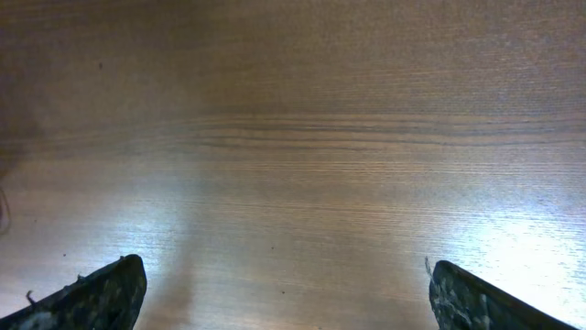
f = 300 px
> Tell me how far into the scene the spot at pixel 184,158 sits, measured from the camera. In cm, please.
Estimated at 35.9 centimeters.
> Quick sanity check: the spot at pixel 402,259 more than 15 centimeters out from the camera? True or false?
True.
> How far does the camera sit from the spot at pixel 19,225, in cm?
The depth is 46.3 centimeters.
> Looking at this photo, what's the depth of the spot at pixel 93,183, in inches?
15.9 inches.
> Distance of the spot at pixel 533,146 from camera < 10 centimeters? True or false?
False.
